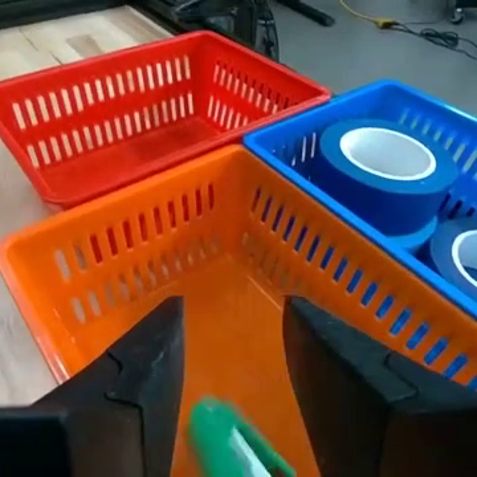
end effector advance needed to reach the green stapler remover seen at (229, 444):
12 millimeters
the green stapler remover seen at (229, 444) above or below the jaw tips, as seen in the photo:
below
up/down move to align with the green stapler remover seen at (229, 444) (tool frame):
down by 56 millimeters
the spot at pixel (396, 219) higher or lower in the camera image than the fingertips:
higher
